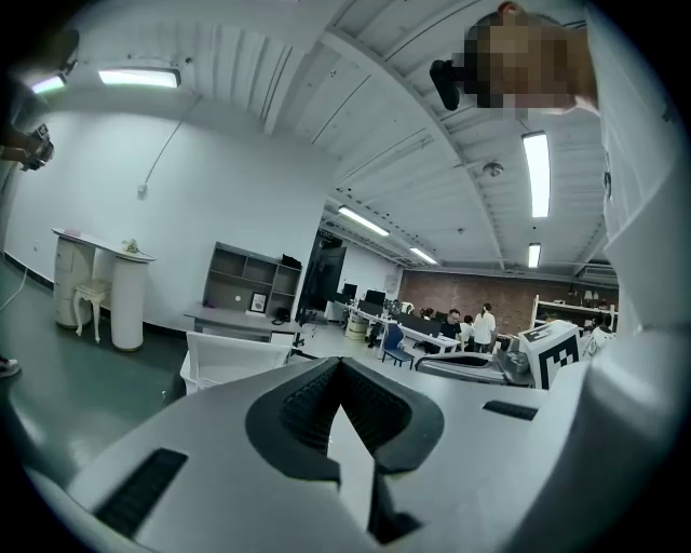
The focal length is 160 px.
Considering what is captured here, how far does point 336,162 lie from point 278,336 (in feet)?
7.42

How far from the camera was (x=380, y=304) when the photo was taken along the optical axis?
3.43m

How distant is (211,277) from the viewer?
1.31 metres

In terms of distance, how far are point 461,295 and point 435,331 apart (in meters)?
3.52

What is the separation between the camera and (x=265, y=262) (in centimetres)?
160.3

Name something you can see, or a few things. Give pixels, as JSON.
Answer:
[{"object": "chair", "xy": [227, 363]}]

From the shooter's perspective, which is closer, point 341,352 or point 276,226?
point 276,226

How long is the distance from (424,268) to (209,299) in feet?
19.09

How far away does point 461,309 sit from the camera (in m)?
4.56

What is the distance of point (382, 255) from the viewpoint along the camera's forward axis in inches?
195.62

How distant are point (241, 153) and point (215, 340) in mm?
1858

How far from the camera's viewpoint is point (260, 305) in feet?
5.24

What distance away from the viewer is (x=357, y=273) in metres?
4.67

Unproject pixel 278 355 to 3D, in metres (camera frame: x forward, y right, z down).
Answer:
(0.676, -0.298, 0.363)

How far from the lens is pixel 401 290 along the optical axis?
20.189ft

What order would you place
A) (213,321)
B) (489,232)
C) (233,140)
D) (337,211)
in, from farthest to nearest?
(337,211) > (489,232) > (233,140) > (213,321)

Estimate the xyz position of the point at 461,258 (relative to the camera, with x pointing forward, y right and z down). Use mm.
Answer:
(4468, 3744, -580)

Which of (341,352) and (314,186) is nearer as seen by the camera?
(314,186)
